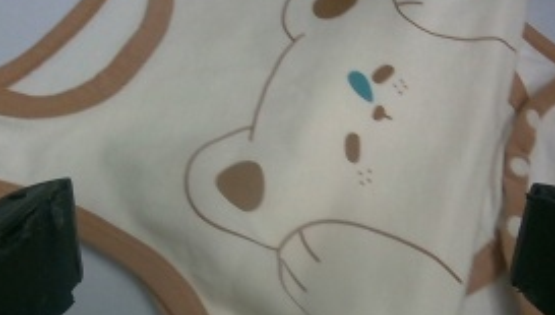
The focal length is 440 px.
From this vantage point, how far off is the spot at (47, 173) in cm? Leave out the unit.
18.2

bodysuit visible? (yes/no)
Yes

